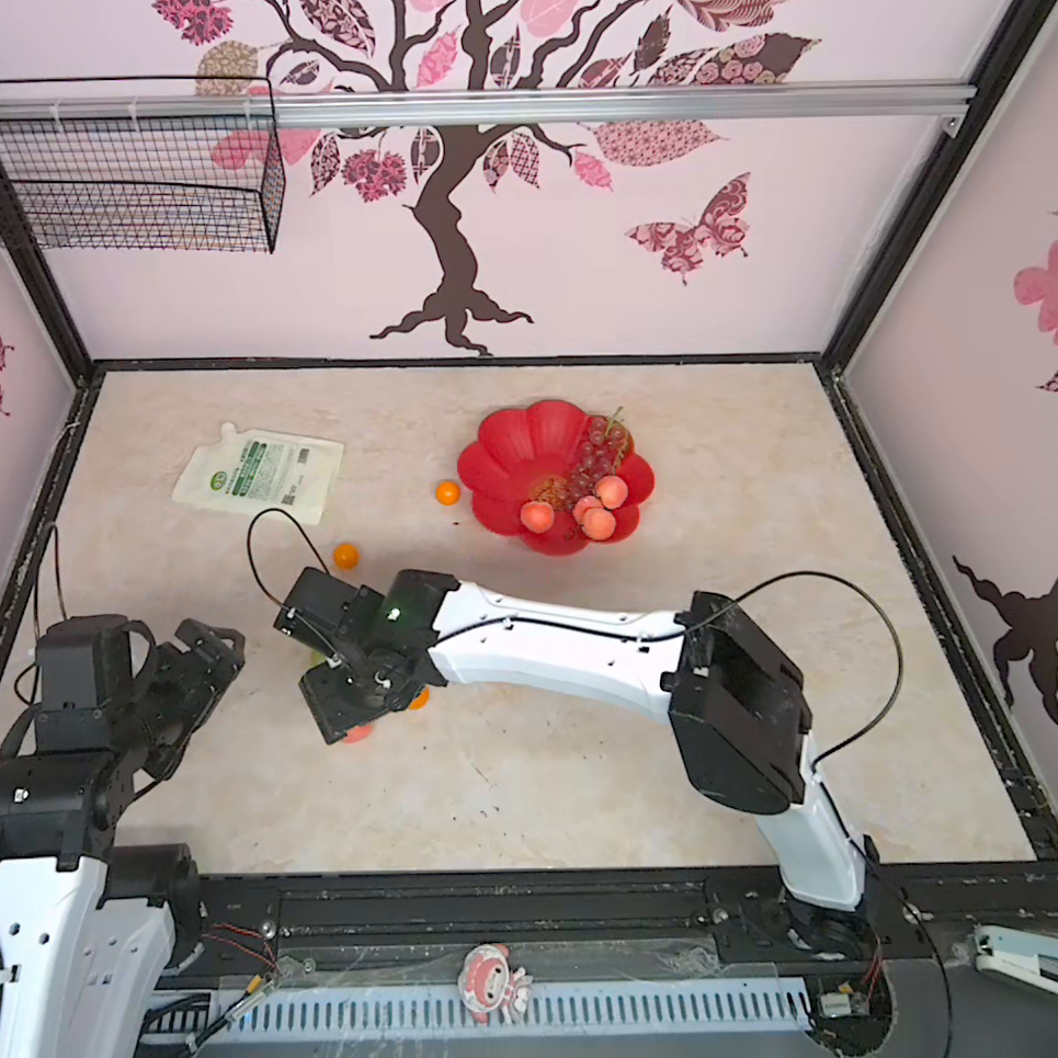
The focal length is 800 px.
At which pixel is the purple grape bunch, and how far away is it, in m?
(606, 442), 1.058 m
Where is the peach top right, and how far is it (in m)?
(612, 491), 1.031 m
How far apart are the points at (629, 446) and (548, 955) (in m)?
0.593
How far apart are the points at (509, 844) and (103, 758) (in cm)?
46.1
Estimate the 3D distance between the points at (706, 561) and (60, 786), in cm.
79.2
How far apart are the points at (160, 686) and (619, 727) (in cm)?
50.4
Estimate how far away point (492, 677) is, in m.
0.586
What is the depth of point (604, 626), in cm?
53.6
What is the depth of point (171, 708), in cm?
64.9
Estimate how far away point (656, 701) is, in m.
0.499
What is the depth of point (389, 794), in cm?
83.9
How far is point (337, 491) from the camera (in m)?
1.089
